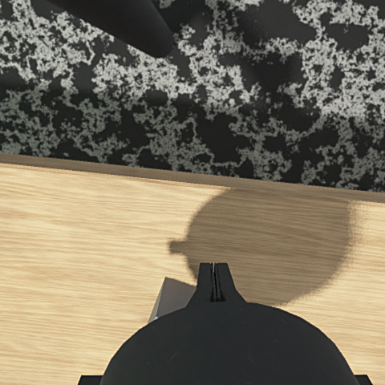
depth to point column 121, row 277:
22.9 cm
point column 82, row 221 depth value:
21.8 cm
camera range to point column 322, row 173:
100.3 cm
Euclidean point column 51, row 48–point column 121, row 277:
91.1 cm
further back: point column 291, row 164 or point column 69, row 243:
Point column 291, row 164
